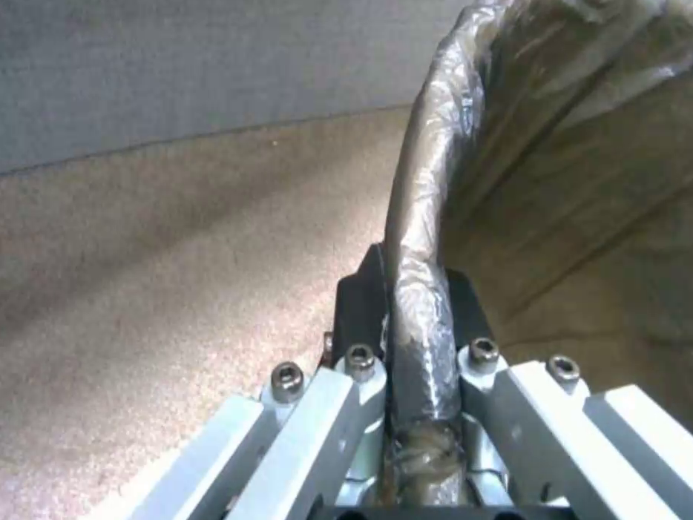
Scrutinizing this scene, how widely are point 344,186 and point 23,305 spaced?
28.7 centimetres

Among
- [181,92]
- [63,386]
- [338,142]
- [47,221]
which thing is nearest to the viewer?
[63,386]

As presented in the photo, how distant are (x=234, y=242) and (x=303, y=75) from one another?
154 mm

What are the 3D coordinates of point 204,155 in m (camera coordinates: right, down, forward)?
(-0.138, -0.076, 0.353)

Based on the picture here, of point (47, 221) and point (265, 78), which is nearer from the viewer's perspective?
point (47, 221)

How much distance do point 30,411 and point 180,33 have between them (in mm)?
219

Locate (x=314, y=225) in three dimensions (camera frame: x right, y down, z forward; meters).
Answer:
(-0.033, -0.027, 0.371)

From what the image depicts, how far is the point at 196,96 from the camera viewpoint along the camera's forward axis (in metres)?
0.327

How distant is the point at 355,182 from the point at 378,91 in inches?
4.61

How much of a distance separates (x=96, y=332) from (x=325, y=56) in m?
0.281

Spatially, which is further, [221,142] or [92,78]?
[221,142]

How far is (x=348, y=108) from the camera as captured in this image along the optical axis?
462mm

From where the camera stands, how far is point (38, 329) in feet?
0.793

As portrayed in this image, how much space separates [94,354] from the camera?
247mm

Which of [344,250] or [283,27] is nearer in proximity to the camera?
[283,27]

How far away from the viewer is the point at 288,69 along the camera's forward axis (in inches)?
14.33

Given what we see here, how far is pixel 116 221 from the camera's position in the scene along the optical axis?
293 mm

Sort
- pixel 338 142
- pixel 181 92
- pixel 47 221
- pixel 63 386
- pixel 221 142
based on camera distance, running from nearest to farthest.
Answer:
pixel 63 386, pixel 47 221, pixel 181 92, pixel 221 142, pixel 338 142

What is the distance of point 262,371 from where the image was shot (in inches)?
11.37

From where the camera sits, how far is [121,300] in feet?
0.885

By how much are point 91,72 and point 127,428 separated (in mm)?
191

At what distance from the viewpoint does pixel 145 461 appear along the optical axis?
0.233m

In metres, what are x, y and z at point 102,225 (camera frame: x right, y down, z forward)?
(-0.194, -0.020, 0.287)
